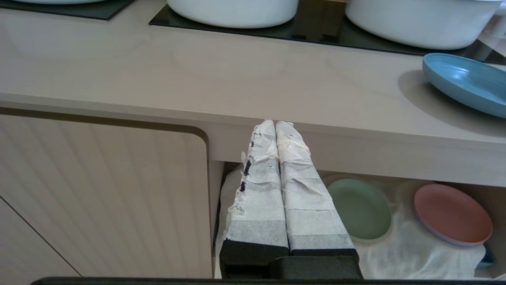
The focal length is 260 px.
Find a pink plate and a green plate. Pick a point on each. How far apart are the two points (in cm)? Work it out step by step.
Pink plate: pixel (452, 213), depth ≈ 77.9 cm
Green plate: pixel (359, 208), depth ≈ 77.6 cm
Gap in the image plane ≈ 28.3 cm
Depth gap = 77.9 - 77.6 = 0.3 cm
Distance = √(gap in the image plane² + depth gap²) = √(28.3² + 0.3²) = 28.3 cm
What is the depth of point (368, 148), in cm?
38.6
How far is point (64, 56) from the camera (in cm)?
42.0
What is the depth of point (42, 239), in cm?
62.9
